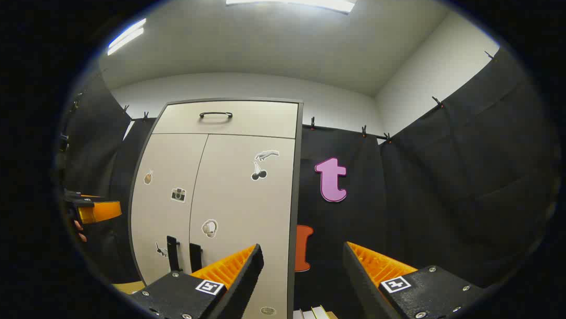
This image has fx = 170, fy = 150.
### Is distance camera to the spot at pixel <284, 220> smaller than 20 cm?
Nope.

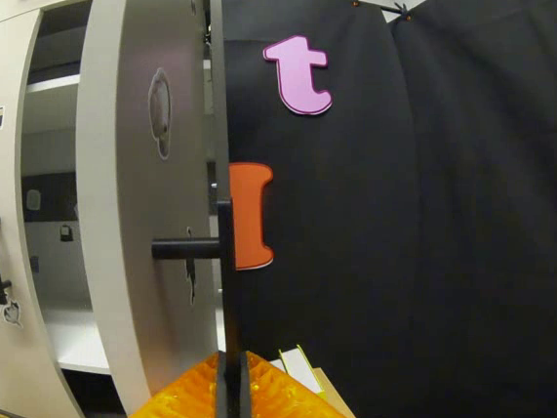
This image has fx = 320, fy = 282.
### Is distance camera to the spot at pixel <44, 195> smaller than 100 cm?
Yep.

